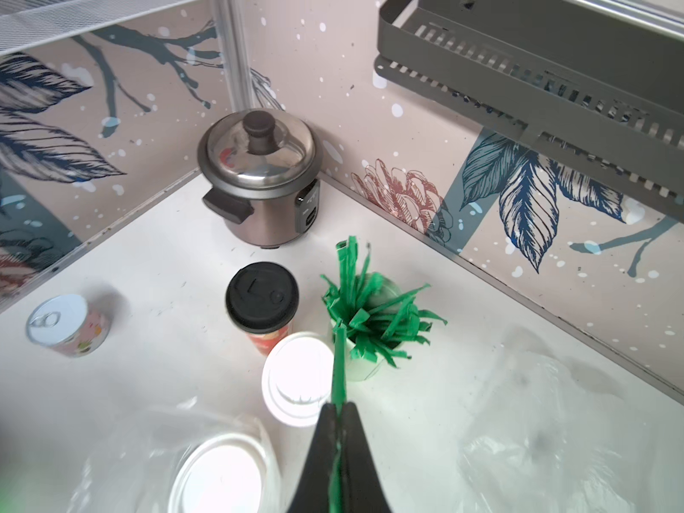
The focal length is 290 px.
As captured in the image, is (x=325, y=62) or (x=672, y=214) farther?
(x=325, y=62)

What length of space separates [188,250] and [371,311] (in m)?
0.40

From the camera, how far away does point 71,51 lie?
0.43 m

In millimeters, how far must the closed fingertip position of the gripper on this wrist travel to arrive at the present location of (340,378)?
27

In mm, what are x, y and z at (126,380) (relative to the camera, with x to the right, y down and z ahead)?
(-332, 177, 439)

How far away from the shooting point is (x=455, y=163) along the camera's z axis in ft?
1.79

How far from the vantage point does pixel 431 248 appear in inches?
25.82

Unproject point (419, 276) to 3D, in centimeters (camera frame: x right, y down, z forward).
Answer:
(15.9, 3.8, 59.8)

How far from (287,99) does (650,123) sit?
62.0 centimetres

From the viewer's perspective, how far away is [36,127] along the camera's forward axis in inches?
17.51

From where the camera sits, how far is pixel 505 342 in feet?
1.79

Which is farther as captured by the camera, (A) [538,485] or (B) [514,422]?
(B) [514,422]

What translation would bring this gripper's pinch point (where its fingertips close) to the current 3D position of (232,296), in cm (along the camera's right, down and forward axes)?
(-12.8, -0.7, 23.9)

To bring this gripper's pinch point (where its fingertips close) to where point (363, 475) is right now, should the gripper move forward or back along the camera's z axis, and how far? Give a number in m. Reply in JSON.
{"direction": "back", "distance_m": 0.030}

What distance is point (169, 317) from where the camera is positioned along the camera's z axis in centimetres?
49.3

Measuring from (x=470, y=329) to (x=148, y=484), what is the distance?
55.1 cm

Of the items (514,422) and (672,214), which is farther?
(514,422)

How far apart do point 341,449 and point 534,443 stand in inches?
21.42

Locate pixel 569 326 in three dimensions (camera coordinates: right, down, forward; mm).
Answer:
(469, 134, 601)

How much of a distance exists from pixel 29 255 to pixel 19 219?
0.07 m

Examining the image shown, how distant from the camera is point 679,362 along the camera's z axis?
52.9cm

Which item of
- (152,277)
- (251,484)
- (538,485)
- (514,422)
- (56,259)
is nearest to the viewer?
(251,484)

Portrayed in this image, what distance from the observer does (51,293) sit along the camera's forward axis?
1.604 feet

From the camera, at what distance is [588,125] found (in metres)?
0.26

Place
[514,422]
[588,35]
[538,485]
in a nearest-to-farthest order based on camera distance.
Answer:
[588,35]
[538,485]
[514,422]

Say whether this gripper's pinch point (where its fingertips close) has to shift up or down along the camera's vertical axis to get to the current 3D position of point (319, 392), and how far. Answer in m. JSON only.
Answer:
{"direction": "down", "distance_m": 0.080}

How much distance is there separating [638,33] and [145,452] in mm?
736
